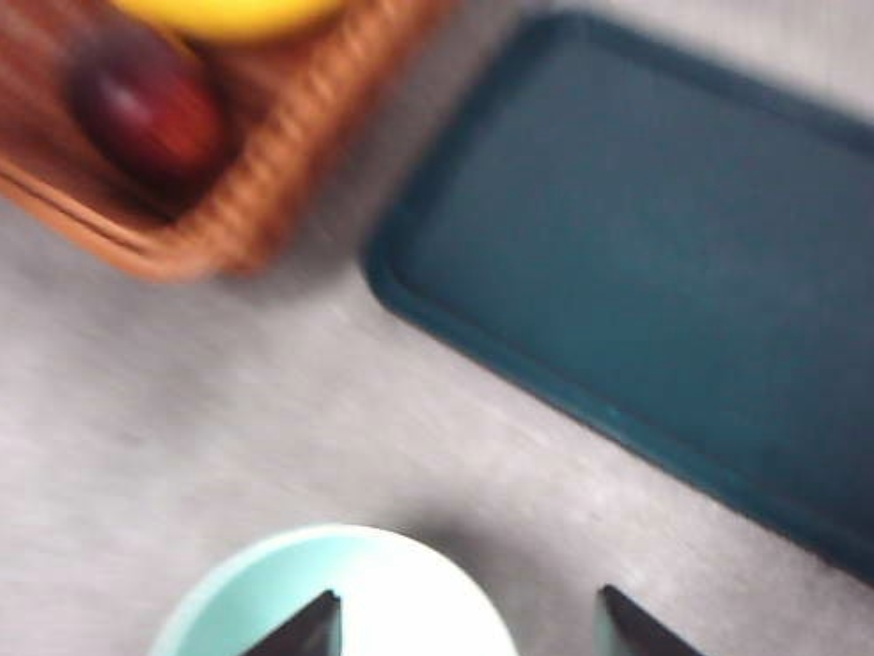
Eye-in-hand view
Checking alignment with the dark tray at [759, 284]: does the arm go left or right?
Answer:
right
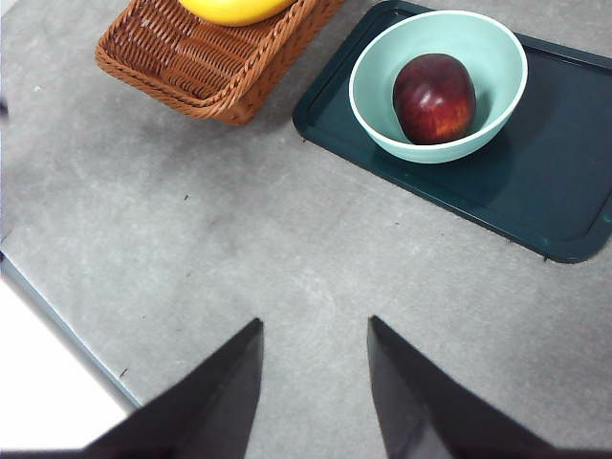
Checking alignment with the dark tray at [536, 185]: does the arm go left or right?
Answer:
right
